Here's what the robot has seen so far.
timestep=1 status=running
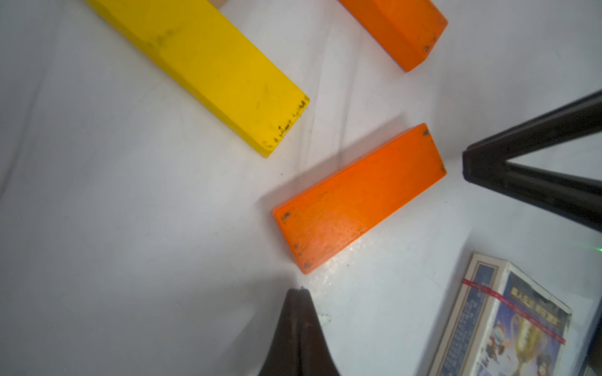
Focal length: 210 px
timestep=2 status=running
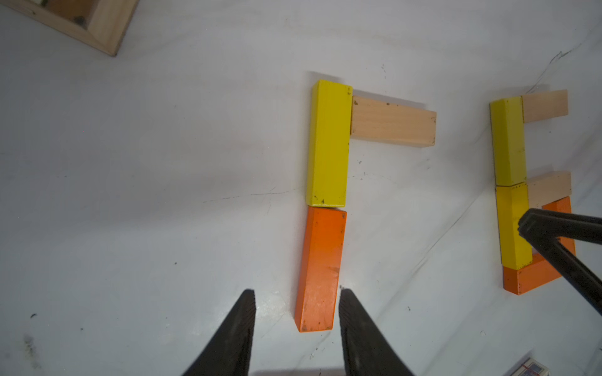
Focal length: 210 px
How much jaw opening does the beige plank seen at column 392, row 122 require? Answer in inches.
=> 1.2 inches
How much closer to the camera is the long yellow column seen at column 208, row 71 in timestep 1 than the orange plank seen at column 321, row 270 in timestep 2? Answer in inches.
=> 3.2 inches
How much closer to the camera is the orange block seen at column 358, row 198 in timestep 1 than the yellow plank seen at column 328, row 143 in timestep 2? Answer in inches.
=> 2.5 inches
